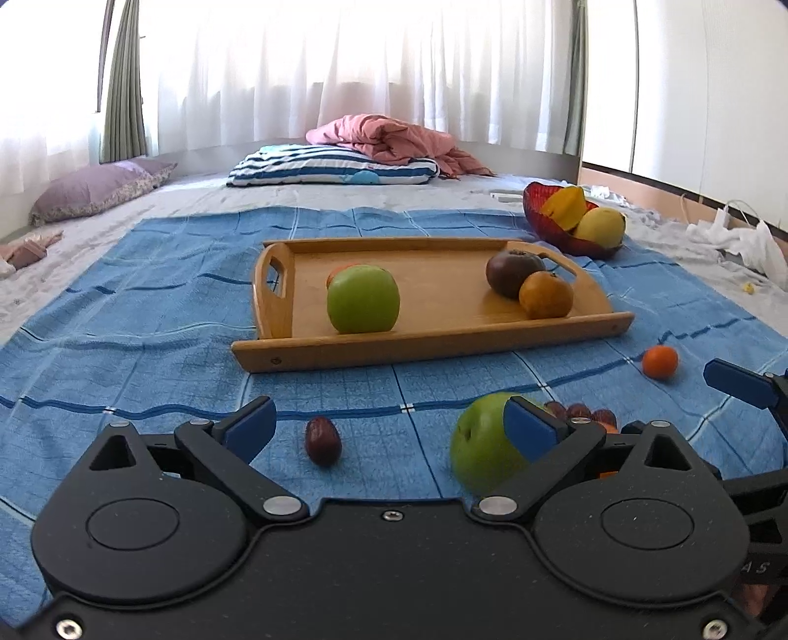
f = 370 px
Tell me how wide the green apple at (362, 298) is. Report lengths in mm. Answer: roughly 57 mm
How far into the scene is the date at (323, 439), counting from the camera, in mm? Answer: Around 184 mm.
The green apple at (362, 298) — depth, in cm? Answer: The camera is 27.5 cm from the green apple at (362, 298).
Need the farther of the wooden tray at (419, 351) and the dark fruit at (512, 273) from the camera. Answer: The dark fruit.
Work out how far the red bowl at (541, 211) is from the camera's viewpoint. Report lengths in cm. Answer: 63.4 cm or so.
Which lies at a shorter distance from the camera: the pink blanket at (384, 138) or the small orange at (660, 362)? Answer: Pretty sure it's the small orange.
